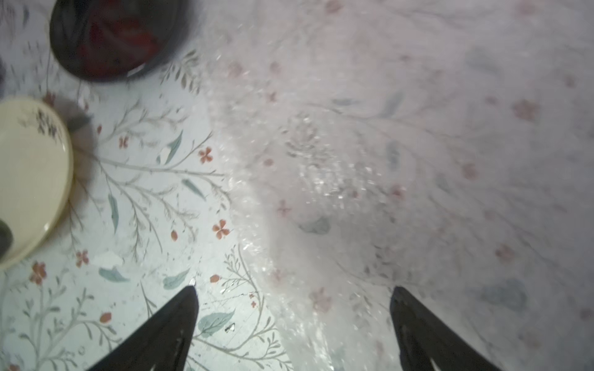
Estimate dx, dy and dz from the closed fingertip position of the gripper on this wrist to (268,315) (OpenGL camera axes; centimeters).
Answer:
(-2.0, -4.5, -6.3)

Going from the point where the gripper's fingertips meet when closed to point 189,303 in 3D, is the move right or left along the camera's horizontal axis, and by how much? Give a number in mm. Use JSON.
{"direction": "left", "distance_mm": 46}

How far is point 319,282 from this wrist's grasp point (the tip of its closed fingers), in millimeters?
68

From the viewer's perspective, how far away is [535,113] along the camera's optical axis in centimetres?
15.4

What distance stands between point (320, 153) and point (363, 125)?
41 millimetres

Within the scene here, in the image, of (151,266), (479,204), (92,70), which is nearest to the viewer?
(479,204)

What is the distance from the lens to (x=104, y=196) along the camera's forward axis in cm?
19.6

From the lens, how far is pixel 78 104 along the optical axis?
21.8 cm

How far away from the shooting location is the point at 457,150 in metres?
0.158

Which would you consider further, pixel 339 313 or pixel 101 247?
pixel 101 247

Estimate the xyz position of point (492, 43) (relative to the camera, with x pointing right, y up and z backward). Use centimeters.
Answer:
(15.9, 10.4, -16.6)

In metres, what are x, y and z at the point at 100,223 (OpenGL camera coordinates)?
(-0.180, -0.036, -0.192)

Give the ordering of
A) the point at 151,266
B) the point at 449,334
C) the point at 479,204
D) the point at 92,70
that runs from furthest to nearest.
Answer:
the point at 92,70 > the point at 151,266 > the point at 479,204 > the point at 449,334

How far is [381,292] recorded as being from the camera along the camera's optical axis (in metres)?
0.150

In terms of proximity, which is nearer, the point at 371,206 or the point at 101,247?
the point at 371,206

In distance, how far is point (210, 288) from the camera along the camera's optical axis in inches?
6.61

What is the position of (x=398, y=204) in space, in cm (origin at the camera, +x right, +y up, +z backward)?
(7.9, -1.6, -15.8)

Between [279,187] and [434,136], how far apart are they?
12.8 cm

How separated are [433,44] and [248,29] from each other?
16.6cm

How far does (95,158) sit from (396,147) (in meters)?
0.280

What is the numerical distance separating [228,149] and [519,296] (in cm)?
23.6

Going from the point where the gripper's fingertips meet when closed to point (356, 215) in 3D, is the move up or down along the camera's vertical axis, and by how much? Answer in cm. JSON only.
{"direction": "up", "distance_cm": 2.6}

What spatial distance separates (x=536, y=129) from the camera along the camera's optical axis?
15.2cm

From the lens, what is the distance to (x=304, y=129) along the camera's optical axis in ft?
0.583

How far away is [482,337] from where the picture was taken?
137 mm

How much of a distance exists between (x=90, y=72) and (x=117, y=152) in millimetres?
75

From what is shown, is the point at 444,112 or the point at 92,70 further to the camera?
the point at 92,70
